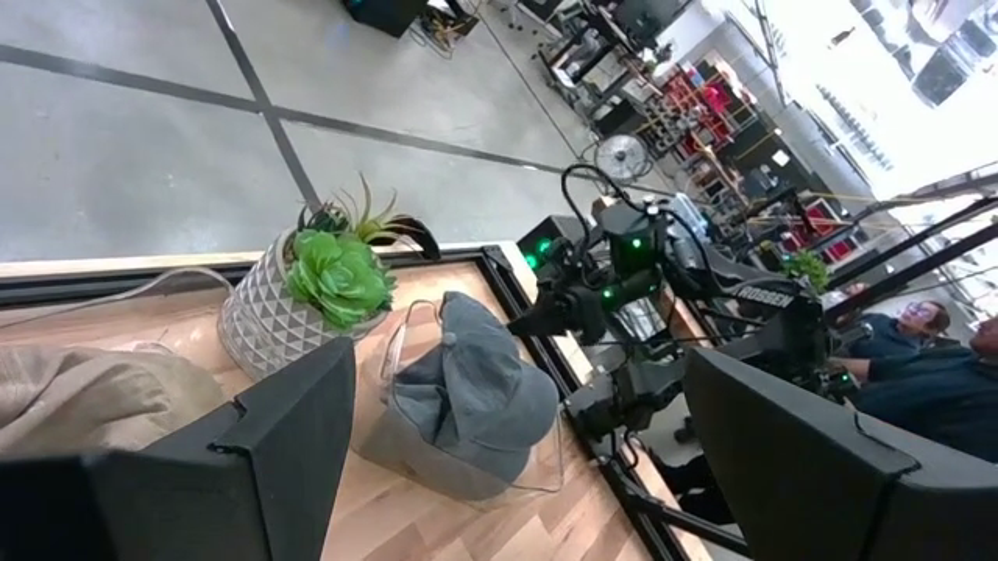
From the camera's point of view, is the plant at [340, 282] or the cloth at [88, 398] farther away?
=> The plant is the more distant one.
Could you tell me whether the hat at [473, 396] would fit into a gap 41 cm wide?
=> Yes
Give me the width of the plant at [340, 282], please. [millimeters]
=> Looks like 97 mm.
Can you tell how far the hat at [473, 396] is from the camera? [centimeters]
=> Somewhere near 57.6 cm.
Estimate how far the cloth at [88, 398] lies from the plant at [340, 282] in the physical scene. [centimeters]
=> It's about 20.2 cm.
